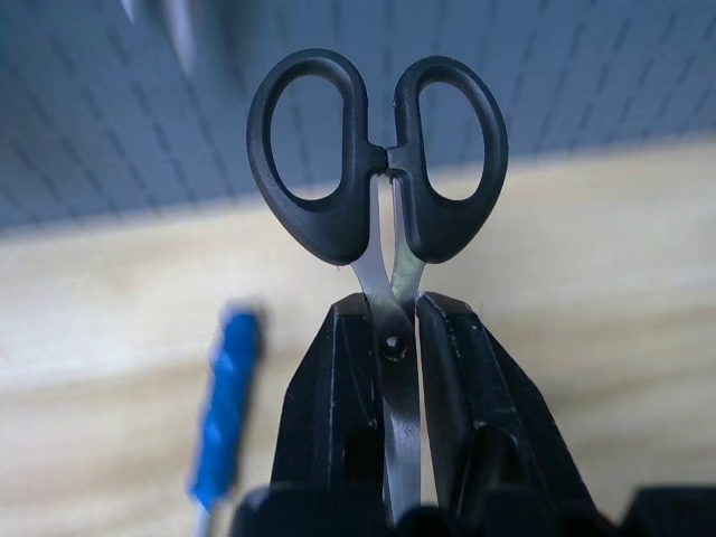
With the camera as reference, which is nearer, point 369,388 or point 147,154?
point 369,388

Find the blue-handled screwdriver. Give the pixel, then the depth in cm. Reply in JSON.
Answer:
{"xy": [226, 404], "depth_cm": 19.9}

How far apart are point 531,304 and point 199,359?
17.5cm

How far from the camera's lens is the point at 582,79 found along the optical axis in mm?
240

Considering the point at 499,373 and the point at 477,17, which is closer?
the point at 499,373

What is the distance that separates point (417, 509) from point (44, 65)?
24.3 centimetres

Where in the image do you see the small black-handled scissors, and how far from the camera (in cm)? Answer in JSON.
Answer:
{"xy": [379, 157], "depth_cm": 9.2}

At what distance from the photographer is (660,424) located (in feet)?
0.642

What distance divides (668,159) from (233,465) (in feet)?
1.038

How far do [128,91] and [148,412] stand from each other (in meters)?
0.158

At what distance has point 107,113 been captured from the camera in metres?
0.222

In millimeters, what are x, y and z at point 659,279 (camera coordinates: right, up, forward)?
(163, -3, 237)

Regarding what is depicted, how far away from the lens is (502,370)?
7.6 centimetres

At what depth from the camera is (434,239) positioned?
8.8cm

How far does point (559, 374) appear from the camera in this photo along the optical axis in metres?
0.210

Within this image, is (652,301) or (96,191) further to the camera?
(96,191)

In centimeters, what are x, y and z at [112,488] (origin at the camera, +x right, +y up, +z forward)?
(-11.1, -9.7, 19.8)

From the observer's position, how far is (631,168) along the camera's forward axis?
28.2 cm

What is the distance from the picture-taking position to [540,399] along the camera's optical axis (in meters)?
0.072
